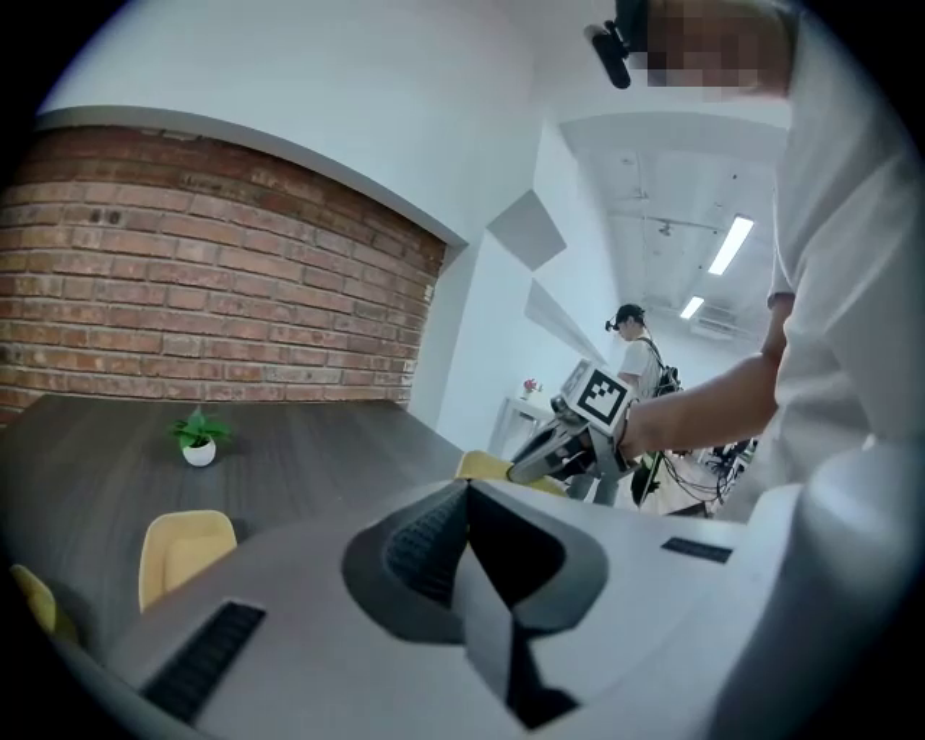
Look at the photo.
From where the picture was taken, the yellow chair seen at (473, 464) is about 0.275 metres away.
